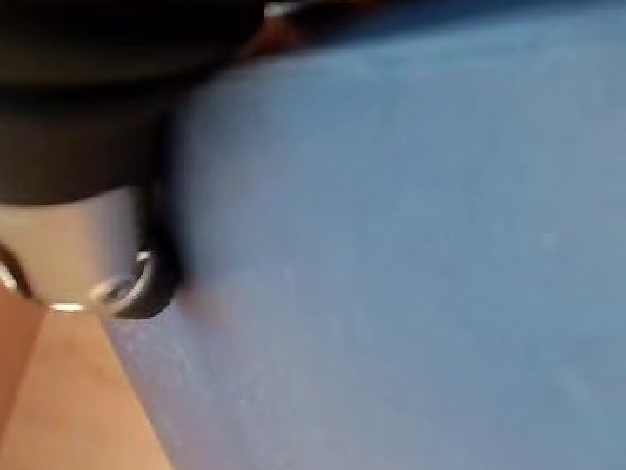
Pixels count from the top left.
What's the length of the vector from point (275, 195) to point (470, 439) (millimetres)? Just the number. 38
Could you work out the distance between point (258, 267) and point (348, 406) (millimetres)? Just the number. 24
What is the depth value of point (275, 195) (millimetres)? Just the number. 72
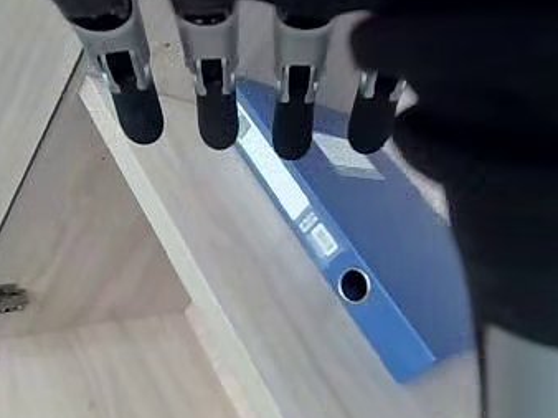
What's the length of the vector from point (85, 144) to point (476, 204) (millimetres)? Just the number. 374
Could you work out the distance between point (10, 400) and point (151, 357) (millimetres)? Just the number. 162
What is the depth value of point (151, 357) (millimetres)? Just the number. 583
